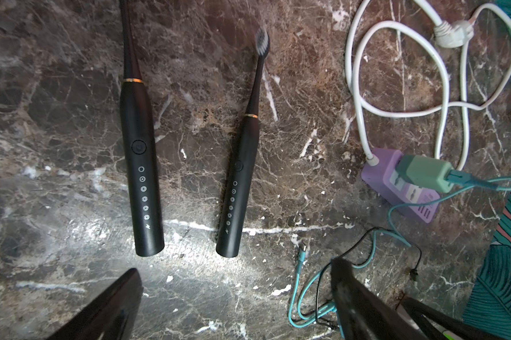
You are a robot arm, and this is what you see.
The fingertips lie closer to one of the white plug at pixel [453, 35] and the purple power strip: the purple power strip.
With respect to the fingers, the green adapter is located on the right.
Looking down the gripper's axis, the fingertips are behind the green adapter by 0.147 m.
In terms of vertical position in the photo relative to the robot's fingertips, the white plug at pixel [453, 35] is further up.
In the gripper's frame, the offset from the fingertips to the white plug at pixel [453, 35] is 0.326 m to the right, 0.123 m up and 0.280 m forward.
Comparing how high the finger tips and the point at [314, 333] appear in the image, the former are higher.
